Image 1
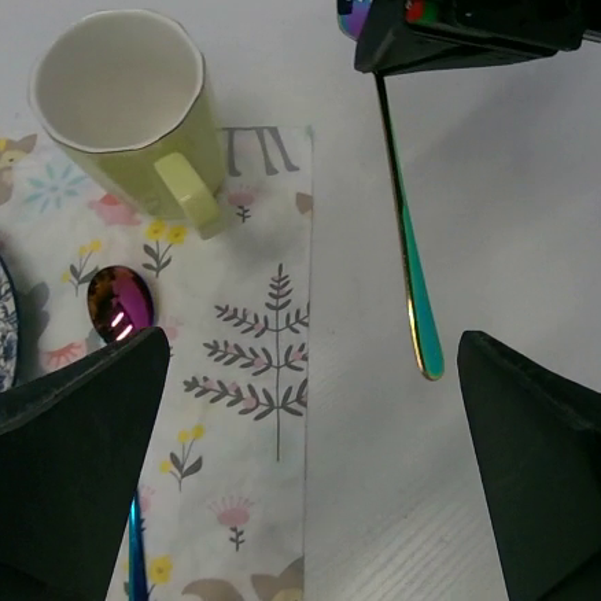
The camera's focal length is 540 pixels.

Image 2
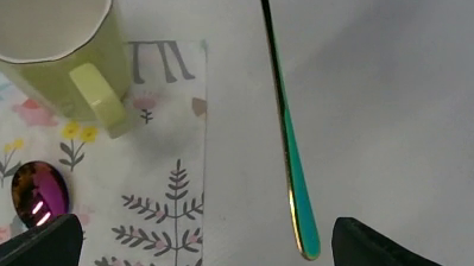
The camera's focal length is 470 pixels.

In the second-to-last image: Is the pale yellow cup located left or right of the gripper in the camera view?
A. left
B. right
A
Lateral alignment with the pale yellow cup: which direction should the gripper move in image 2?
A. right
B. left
B
